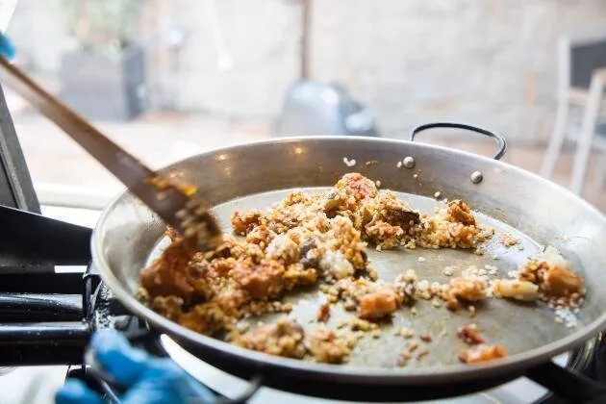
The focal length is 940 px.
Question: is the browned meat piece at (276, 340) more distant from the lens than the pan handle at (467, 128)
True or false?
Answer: false

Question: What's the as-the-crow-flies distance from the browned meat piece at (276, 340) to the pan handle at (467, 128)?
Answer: about 33 centimetres

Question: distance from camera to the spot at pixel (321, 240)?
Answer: about 83 centimetres

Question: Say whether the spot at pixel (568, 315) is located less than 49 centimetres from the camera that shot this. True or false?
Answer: false

